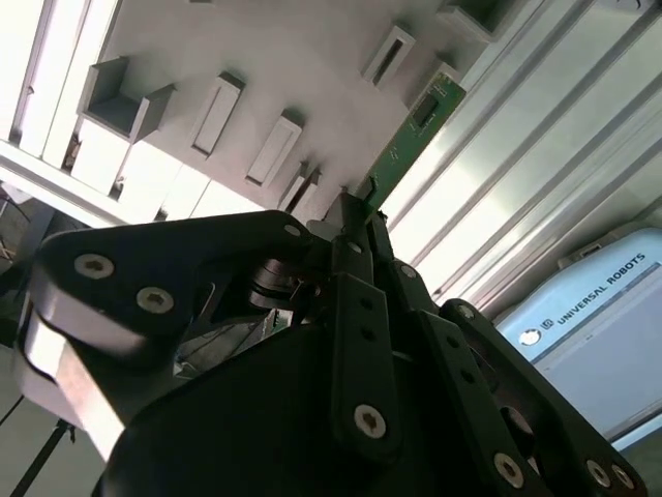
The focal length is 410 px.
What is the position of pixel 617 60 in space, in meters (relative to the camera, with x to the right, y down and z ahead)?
(0.189, -0.121, 0.266)

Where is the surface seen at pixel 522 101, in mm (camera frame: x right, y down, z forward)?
(134, -99, 281)

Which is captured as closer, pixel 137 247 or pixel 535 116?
pixel 137 247

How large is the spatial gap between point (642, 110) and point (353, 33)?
208 mm

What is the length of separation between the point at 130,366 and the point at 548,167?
0.317 metres

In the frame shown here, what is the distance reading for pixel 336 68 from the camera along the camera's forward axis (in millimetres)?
267

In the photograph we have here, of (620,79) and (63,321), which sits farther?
(620,79)

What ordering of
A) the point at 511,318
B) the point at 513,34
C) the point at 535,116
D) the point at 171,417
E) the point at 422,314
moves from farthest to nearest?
the point at 511,318 → the point at 535,116 → the point at 513,34 → the point at 422,314 → the point at 171,417

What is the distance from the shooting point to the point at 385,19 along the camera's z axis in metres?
0.252

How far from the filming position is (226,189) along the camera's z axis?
324 mm

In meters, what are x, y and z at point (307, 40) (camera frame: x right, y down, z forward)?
(-0.014, -0.130, 0.259)

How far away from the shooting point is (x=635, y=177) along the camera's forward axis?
30.6 cm

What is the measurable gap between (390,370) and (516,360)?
0.163ft

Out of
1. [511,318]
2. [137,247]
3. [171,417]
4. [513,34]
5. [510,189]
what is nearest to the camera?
[171,417]

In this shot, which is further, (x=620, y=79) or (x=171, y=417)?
(x=620, y=79)

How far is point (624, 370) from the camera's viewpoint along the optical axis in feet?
1.213

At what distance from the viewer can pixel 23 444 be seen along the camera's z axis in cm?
141.9

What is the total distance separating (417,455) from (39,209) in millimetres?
1451

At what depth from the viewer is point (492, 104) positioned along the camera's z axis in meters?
0.283

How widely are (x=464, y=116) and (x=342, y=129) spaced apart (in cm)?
8.7

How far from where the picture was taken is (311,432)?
0.218 feet

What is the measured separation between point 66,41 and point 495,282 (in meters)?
0.376

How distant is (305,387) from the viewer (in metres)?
0.074
